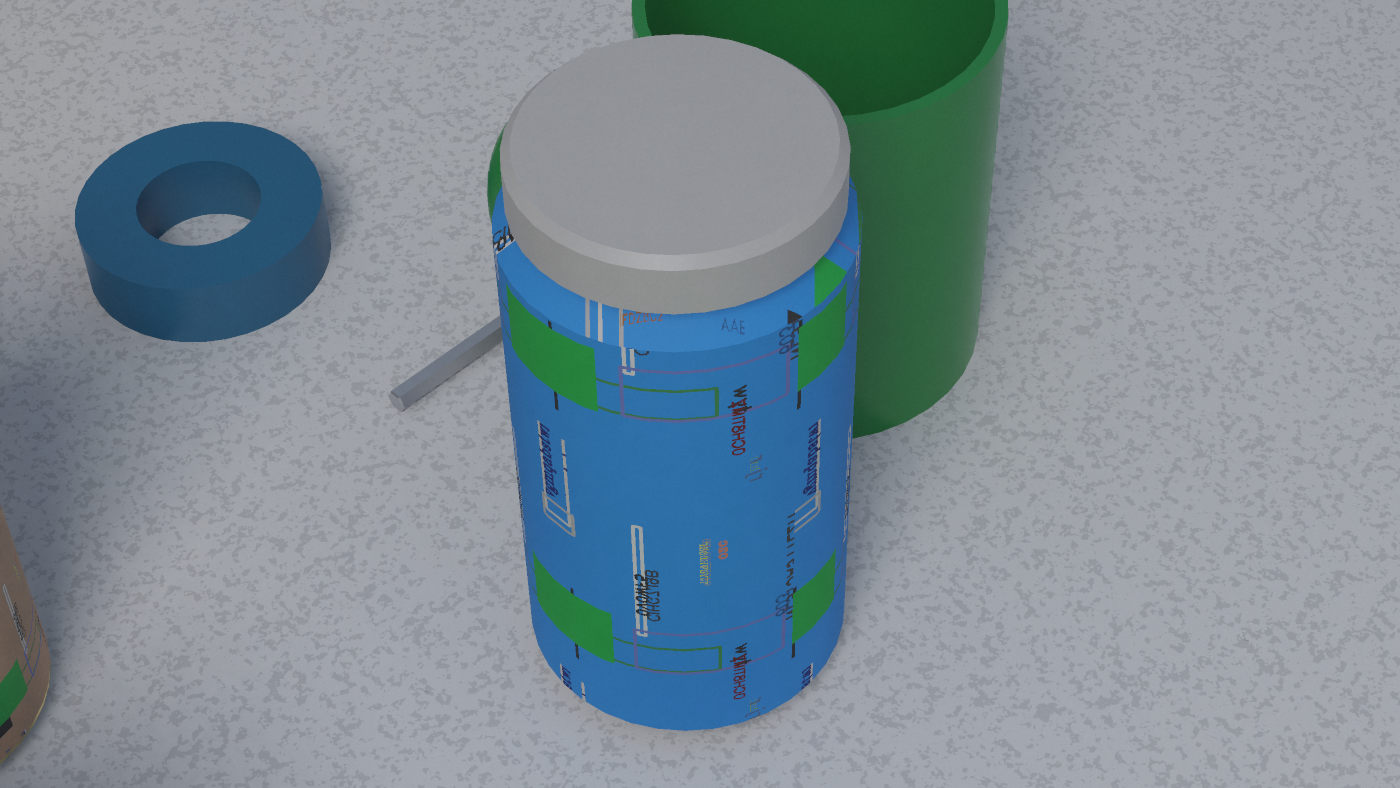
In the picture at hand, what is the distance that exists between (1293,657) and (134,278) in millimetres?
295

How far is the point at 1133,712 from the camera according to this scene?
21.81 inches

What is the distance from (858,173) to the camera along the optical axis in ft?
1.789

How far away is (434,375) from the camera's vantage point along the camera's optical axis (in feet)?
2.032

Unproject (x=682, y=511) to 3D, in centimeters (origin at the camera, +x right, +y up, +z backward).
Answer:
(-0.3, -2.3, -49.0)

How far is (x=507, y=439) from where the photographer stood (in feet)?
2.006

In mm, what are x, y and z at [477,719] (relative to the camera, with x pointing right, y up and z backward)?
(-49, -72, -555)

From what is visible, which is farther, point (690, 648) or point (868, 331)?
point (868, 331)

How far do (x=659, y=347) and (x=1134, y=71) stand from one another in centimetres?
28.9

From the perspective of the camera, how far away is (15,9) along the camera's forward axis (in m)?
0.727

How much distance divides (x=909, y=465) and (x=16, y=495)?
0.215 metres

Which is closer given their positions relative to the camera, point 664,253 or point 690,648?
point 664,253

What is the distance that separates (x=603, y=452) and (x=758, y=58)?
0.268ft

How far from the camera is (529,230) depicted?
457 millimetres

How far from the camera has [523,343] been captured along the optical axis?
18.82 inches

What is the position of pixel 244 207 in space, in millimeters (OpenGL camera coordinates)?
(-121, 49, -663)

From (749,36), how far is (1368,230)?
174 mm

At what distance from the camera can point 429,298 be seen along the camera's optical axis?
0.645 meters

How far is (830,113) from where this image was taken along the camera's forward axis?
471 millimetres

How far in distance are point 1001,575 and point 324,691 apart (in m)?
0.158

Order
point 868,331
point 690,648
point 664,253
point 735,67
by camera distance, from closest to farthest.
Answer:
point 664,253
point 735,67
point 690,648
point 868,331

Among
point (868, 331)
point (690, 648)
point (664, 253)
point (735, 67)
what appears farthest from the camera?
point (868, 331)
